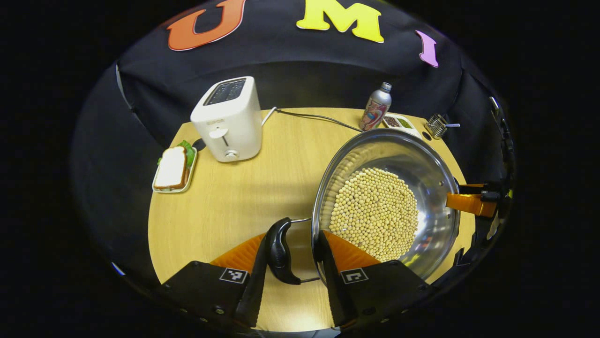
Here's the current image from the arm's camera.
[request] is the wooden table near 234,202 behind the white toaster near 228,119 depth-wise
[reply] Yes
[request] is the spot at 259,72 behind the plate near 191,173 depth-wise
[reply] Yes
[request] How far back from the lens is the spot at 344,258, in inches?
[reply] Around 3.3 inches
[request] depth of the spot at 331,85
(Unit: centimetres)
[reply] Around 42.0 centimetres
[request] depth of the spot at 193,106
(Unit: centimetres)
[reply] Around 37.8 centimetres
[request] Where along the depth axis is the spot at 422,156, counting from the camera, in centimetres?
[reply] Around 16.7 centimetres
